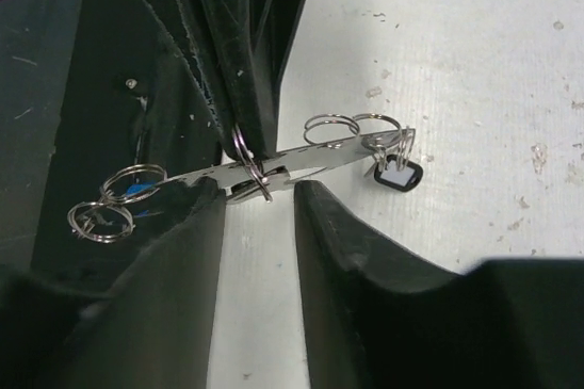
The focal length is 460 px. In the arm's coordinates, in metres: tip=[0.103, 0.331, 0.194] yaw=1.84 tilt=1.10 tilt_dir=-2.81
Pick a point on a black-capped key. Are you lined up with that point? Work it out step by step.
Black-capped key: pixel (394, 178)
Spot straight below the gripper: (296, 217)
Error right in the image ≈ 0.071 m
Error up in the image ≈ 0.026 m
Image right, in the arm's axes = (cos(yaw), sin(yaw)) = (cos(1.84), sin(1.84)) = (-0.266, 0.964)
Image up, in the arm's axes = (-sin(yaw), cos(yaw)) = (-0.964, -0.266)
Move = error right * image right + error up * image up = 0.071 * (-0.266, 0.964) + 0.026 * (-0.964, -0.266) = (-0.044, 0.062) m
Target = tip + move = (0.103, 0.331) + (-0.044, 0.062) = (0.059, 0.393) m
Length of the move = sqrt((-0.044)^2 + 0.062^2) = 0.076 m
Lined up (within 0.02 m)? 0.076 >= 0.02, so no
